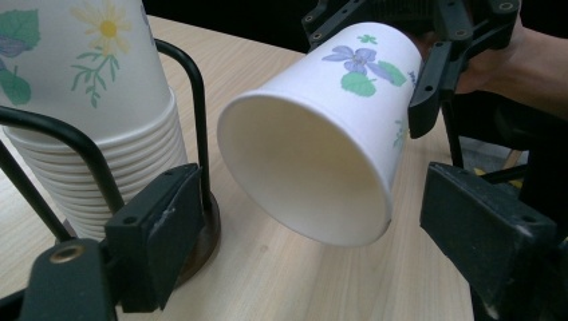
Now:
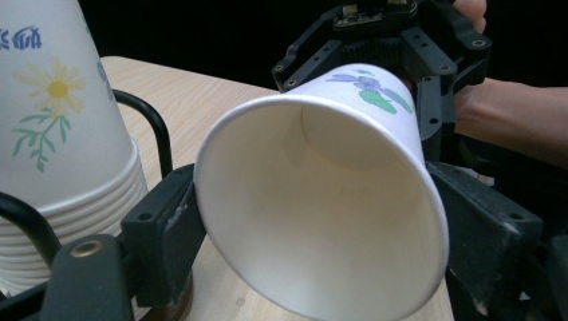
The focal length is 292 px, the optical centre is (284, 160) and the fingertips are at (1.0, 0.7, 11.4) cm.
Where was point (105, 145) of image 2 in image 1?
[147, 87]
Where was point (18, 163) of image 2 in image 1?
[75, 98]
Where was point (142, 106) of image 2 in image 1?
[179, 54]
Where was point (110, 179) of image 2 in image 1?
[152, 121]
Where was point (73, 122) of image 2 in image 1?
[120, 62]
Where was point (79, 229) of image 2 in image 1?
[128, 164]
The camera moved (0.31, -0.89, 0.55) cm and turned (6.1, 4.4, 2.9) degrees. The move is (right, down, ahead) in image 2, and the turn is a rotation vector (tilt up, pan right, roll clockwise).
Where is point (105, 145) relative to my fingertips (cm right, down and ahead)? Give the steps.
In image 1: (147, 87)
Lens distortion: small
With the camera's turn undone = (147, 87) rotated by (-6.1, -4.4, -2.9) degrees = (119, 125)
Shift in y = 125 - 145 = -20 px
Pixels from centre = 125 - 160 = -35 px
Depth = (focal length * move down - pixels from centre * move ahead) / shift = (292 * (-0.89) - (-35) * 0.55) / (-20) = (-259.88 - (-19.25)) / (-20) = -240.63 / (-20) = 12.0 cm
Right of the camera = (x - centre x) * depth / focal length = (105 - 284) * 12.0 / 292 = -7.4 cm
Down from the camera = (y - centre y) * depth / focal length = (145 - 160) * 12.0 / 292 = -0.6 cm
From the fingertips = (right, down, depth) - fingertips = (-7.4, -0.6, 12.0) - (1.0, 0.7, 11.4) = (-8.4, -1.3, 0.6) cm
Between the fingers? no
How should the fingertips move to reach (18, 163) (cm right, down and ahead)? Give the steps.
In image 1: (75, 98)
Lens distortion: small
With the camera's turn undone = (75, 98) rotated by (-6.1, -4.4, -2.9) degrees = (40, 139)
Shift in y = 139 - 163 = -24 px
Pixels from centre = 139 - 160 = -21 px
Depth = (focal length * move down - pixels from centre * move ahead) / shift = (292 * (-0.89) - (-21) * 0.55) / (-24) = (-259.88 - (-11.55)) / (-24) = -248.33 / (-24) = 10.3 cm
Right of the camera = (x - centre x) * depth / focal length = (18 - 284) * 10.3 / 292 = -9.4 cm
Down from the camera = (y - centre y) * depth / focal length = (163 - 160) * 10.3 / 292 = 0.1 cm
From the fingertips = (right, down, depth) - fingertips = (-9.4, 0.1, 10.3) - (1.0, 0.7, 11.4) = (-10.4, -0.6, -1.1) cm
Between the fingers? no
